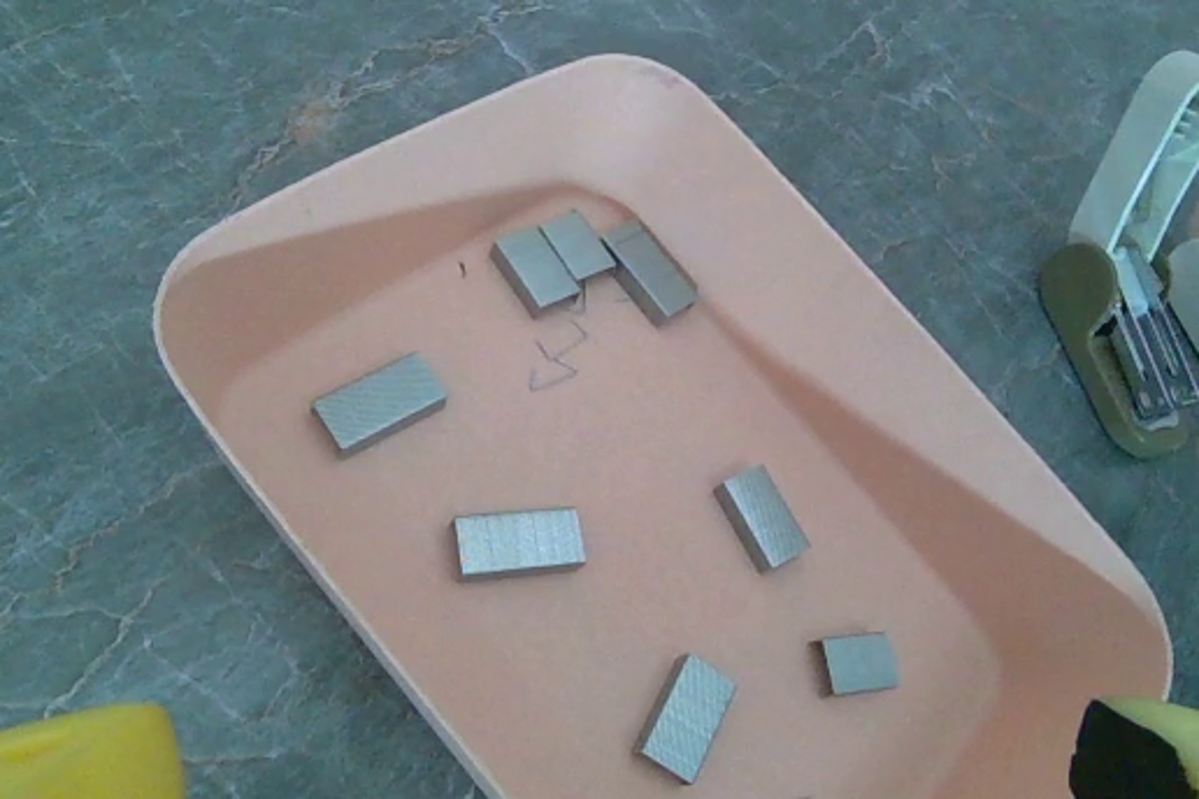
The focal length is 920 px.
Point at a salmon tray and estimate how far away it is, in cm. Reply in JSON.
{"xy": [298, 258], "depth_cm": 17.4}
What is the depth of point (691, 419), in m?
0.220
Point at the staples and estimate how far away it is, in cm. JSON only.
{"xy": [519, 542], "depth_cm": 18.8}
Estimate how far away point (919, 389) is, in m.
0.204
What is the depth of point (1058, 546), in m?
0.198
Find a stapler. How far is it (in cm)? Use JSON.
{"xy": [1193, 282], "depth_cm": 29.7}
